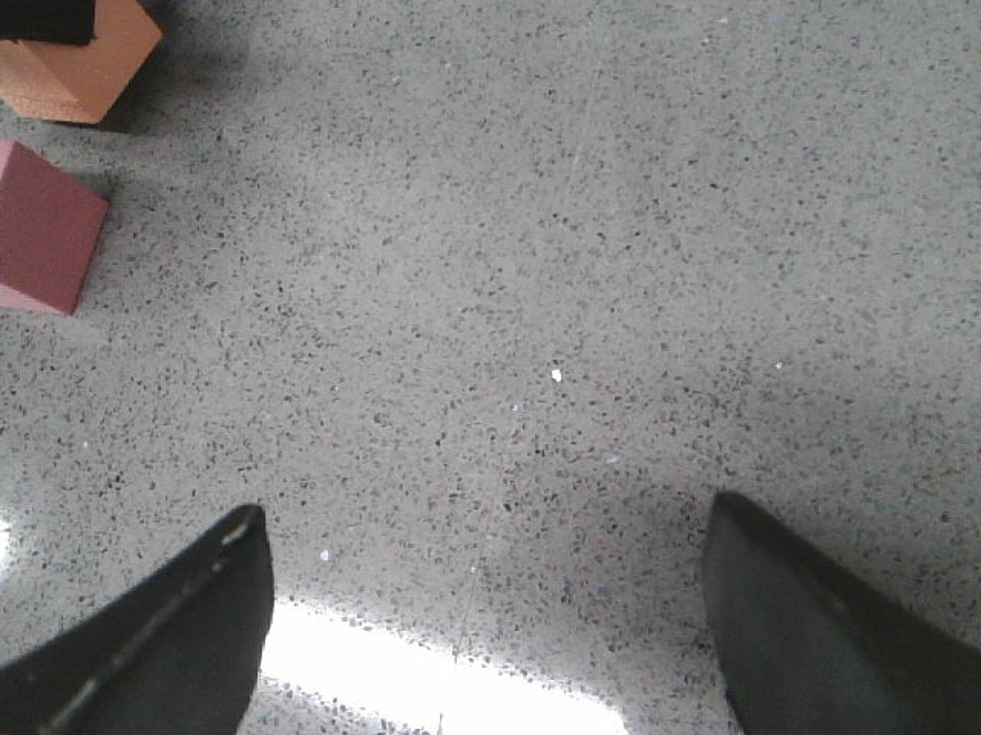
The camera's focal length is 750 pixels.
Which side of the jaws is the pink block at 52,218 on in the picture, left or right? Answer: left
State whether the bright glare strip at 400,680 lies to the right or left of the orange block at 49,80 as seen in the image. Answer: right
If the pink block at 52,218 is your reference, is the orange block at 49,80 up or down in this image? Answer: up
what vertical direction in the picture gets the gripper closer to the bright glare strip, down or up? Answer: down
